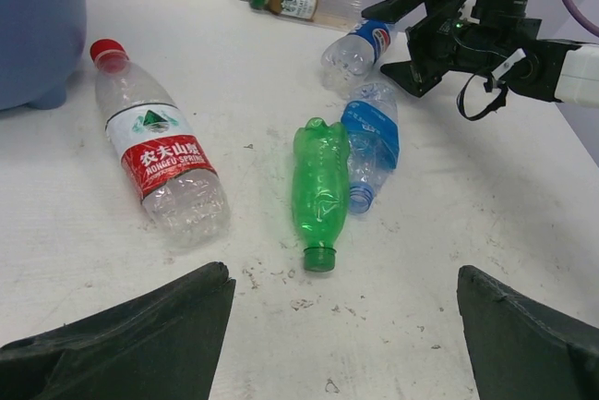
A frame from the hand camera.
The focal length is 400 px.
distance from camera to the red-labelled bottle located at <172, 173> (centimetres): 34.0
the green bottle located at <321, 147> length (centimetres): 16.0
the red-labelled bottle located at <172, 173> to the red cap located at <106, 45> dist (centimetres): 16.8
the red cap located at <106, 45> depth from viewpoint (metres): 0.390
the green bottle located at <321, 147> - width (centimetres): 5.6
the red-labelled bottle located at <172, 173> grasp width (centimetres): 6.7
